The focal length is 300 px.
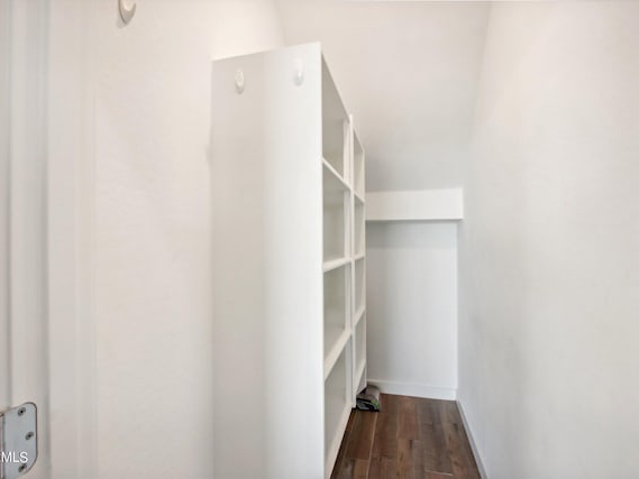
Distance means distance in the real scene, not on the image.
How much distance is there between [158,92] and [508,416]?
156 centimetres

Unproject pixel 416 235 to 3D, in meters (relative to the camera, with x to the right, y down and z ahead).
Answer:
(0.77, -0.04, 2.44)

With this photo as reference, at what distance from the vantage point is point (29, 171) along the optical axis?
0.40 meters

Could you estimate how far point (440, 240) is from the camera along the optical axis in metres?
2.40

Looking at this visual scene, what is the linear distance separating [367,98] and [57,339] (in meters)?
1.78

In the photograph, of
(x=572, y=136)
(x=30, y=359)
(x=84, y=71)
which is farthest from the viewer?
(x=572, y=136)

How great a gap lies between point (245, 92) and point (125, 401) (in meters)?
0.84

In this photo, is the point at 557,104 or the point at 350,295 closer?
the point at 557,104

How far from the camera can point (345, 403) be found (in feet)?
4.61

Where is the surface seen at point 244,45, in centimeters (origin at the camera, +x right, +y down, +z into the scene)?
(-28, -72, 110)

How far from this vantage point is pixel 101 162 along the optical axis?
1.78 feet

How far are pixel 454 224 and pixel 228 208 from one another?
1995mm

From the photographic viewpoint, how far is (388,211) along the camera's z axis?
7.58 feet

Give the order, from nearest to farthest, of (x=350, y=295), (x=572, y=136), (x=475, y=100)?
(x=572, y=136) < (x=350, y=295) < (x=475, y=100)

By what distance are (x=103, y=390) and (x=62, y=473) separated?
0.42 feet

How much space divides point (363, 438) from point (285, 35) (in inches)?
89.0

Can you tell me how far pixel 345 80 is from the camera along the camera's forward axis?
1677 mm

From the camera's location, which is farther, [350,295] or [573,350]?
[350,295]

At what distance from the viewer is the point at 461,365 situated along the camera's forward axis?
7.27ft

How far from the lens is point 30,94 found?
15.9 inches

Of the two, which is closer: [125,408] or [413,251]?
[125,408]

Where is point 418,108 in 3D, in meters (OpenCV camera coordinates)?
(0.57, -0.77, 1.79)

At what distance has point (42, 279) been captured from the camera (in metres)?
0.41
